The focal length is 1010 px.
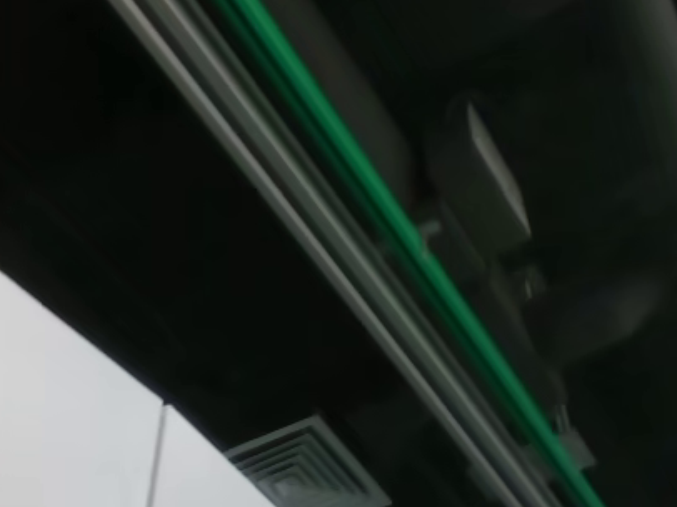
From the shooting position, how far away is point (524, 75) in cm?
263.8

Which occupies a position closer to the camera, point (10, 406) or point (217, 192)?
point (10, 406)

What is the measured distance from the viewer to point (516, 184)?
2.859m

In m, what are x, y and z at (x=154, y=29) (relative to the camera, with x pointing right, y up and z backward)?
(-0.367, 0.447, -2.049)

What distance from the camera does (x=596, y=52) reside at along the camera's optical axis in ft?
8.545

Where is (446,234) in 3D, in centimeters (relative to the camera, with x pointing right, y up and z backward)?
(29.1, 5.2, -273.8)

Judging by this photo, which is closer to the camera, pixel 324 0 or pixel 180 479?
pixel 180 479

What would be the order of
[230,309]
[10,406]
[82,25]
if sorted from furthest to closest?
[230,309] > [82,25] > [10,406]

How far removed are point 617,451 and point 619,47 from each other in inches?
64.41

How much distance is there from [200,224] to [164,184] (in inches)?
5.70

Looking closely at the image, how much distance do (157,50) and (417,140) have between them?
0.900m

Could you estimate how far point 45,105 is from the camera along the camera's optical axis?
2338mm

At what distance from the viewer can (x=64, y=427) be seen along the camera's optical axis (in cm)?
77.0

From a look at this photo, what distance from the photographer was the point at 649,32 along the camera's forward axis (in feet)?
8.053

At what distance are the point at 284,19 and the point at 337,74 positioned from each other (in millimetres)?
225

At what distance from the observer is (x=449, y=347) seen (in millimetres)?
2789

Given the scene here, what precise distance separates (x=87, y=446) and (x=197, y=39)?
1400 millimetres

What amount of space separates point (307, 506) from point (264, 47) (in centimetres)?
165.1

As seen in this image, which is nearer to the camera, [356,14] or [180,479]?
[180,479]

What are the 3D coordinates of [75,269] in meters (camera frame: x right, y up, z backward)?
(-0.675, -0.041, -2.628)

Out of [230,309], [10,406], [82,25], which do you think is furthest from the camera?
[230,309]

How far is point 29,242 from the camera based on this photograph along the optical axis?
256.9cm

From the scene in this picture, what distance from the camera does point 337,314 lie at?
2756mm
